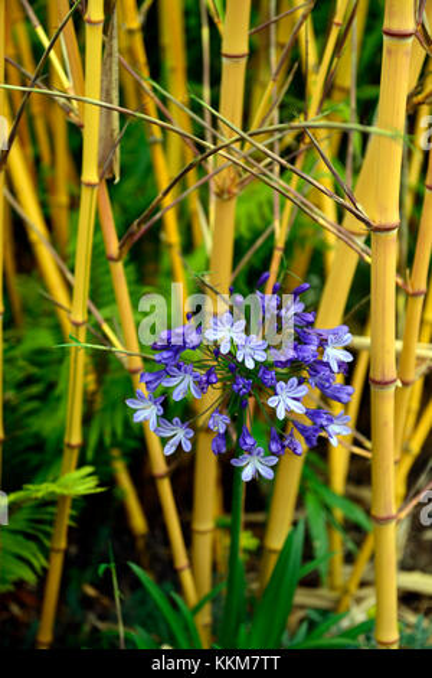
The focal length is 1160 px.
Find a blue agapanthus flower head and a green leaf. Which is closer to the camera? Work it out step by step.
Blue agapanthus flower head: at (251, 380), depth ~ 100.7 cm
Green leaf: at (278, 595), depth ~ 124.7 cm
Compare the depths: 100.7 < 124.7
Answer: blue agapanthus flower head
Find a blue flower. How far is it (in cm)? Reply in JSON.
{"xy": [255, 465], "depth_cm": 99.3}
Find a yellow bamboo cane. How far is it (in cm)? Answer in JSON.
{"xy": [136, 381], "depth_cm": 119.1}
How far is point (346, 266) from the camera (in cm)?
113.7
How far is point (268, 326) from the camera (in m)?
1.026
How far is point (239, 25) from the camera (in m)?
1.065
